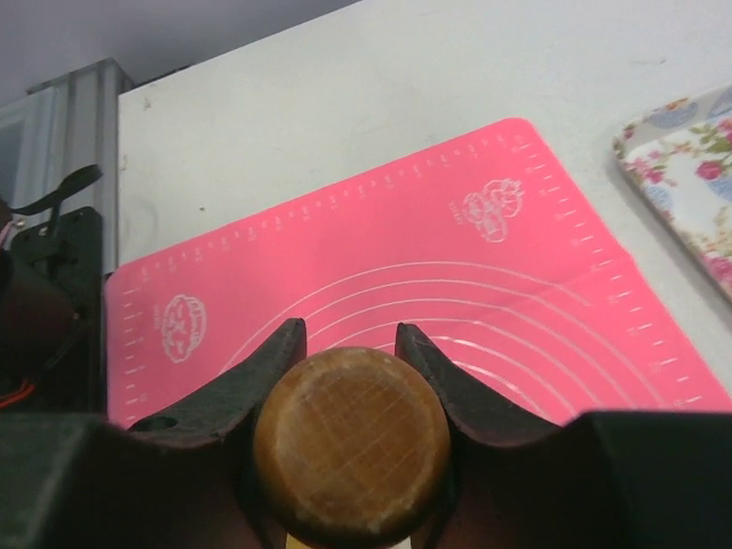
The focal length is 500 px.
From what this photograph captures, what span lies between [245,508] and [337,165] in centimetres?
29.5

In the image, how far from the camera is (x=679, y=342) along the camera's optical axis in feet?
0.783

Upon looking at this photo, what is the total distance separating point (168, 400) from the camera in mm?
281

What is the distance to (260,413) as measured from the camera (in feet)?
0.265

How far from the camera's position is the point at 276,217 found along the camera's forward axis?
13.11 inches

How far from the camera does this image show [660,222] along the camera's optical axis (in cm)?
27.3

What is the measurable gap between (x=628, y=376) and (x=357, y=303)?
143mm

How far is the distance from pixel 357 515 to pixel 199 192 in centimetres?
33.0

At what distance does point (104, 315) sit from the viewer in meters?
0.323

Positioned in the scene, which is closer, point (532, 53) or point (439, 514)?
point (439, 514)

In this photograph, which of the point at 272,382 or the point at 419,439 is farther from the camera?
the point at 272,382

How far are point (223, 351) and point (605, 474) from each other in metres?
0.276

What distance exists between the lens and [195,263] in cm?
32.8

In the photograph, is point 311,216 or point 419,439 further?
point 311,216

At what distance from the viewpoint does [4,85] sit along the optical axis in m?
0.460

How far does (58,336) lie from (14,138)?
0.264 m

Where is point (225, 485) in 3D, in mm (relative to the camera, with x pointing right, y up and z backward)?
(-17, -26, -60)

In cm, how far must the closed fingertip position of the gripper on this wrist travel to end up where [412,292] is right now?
13.8

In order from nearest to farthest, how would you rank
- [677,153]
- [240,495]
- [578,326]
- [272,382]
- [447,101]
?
1. [240,495]
2. [272,382]
3. [578,326]
4. [677,153]
5. [447,101]

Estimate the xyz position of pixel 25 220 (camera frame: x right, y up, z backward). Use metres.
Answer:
(-0.263, 0.042, -0.377)

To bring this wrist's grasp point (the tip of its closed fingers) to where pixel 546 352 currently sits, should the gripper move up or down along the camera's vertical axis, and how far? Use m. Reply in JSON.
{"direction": "down", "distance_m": 0.021}

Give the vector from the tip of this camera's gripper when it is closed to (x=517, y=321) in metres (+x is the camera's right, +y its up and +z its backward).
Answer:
(0.084, -0.007, -0.112)

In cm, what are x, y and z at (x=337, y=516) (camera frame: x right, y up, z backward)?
(-0.4, -3.3, -6.8)

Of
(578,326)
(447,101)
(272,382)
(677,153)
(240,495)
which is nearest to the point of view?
(240,495)

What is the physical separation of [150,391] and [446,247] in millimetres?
192

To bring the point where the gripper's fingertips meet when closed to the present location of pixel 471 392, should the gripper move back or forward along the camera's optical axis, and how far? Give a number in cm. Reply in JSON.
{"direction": "back", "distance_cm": 5.8}

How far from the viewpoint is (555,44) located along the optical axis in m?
0.359
